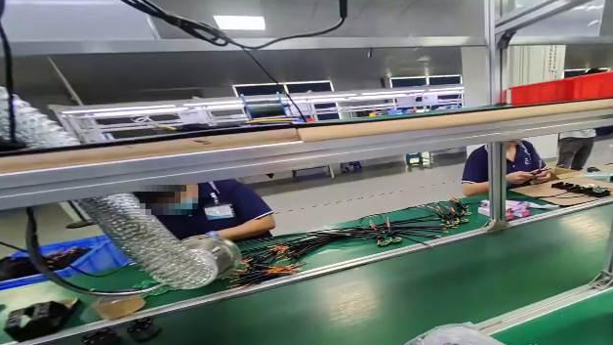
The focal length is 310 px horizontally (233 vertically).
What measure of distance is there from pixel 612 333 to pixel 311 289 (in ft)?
2.407

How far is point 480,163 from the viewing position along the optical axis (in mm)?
1302

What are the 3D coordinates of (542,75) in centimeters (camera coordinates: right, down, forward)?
(330.0, -194.9, 402.9)

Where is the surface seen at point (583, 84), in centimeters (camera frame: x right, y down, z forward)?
(54.7, -25.7, 53.8)

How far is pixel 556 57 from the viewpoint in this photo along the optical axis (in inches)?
141.62

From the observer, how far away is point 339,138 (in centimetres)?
39.2

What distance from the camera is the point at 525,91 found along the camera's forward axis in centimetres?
71.5

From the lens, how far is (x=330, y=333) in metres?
0.723

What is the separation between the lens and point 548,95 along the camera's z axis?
63.1 centimetres

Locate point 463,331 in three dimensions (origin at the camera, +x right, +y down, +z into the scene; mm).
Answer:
(207, 299, 360)

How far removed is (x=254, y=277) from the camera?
37.66 inches

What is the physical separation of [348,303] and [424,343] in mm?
436

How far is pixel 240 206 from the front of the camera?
4.595ft

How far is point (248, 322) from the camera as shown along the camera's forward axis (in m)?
0.807
